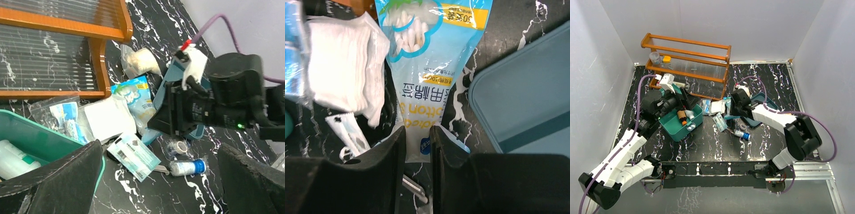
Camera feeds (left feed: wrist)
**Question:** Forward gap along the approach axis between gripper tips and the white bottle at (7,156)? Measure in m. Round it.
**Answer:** approximately 0.07 metres

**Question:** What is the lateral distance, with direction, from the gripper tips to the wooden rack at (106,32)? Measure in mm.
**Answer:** 88 millimetres left

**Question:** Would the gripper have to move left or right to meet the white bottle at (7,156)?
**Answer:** left

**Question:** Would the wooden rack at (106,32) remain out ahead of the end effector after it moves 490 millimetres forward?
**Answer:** no

